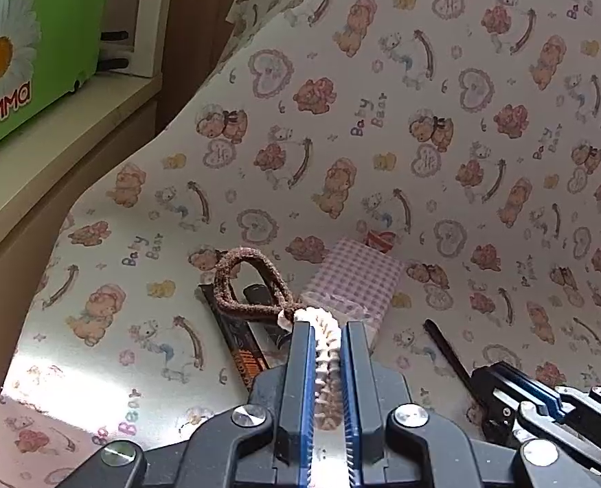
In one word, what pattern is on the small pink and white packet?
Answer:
Checked
Is the pink checked tissue pack at (354, 278) located more distant from the camera compared to pixel (180, 386)?
Answer:
Yep
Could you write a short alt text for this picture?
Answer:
A robot gripper closes on a cord above a baby-themed printed sheet with a few small items on it.
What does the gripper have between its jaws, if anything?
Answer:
a pale braided cord
how about the bear-print cloth at (430, 110), is it farther than 58 cm from the camera
Answer:
Nope
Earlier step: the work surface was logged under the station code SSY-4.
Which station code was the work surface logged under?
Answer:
SSY-4
How far does the camera sit from the thin black stick at (447, 350)?
Answer:
In camera coordinates, the thin black stick at (447, 350) has a depth of 27.0 cm.
